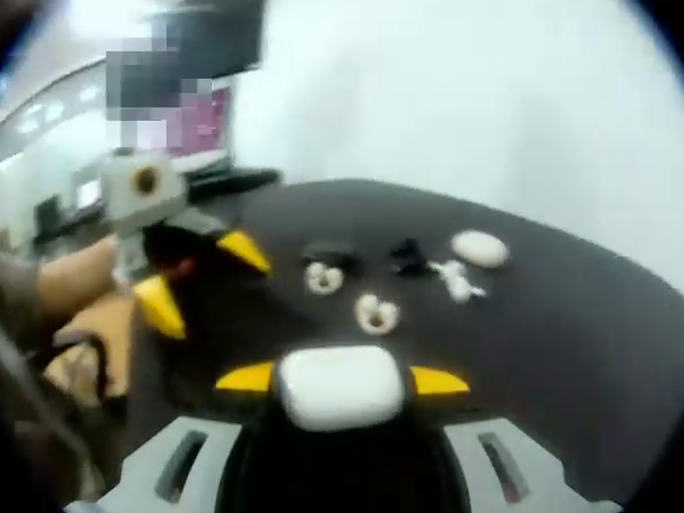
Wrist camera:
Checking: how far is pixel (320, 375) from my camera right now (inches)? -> 3.8 inches.
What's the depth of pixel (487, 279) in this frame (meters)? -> 0.209 meters, roughly.
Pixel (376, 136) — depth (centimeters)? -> That's 73.9 centimeters.
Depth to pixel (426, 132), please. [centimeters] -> Estimated at 59.2 centimeters.
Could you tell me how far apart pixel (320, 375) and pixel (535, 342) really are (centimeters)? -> Best guess: 15.2 centimeters.
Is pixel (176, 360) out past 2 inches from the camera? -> yes
